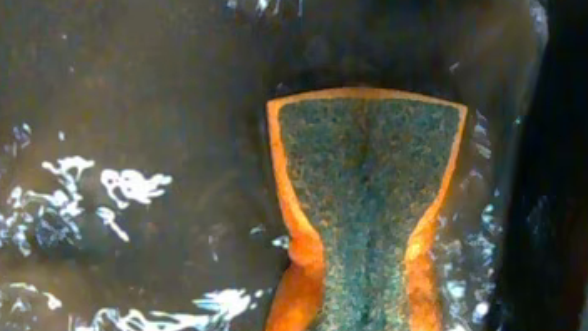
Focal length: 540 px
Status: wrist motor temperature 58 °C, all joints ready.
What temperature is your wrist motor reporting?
58 °C
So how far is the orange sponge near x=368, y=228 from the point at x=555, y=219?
2.2 inches
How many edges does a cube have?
Twelve edges
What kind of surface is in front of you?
It is a dark, shiny surface with bright white reflections.
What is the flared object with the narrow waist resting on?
A dark, glossy surface
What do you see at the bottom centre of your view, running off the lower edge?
A green-and-orange sponge
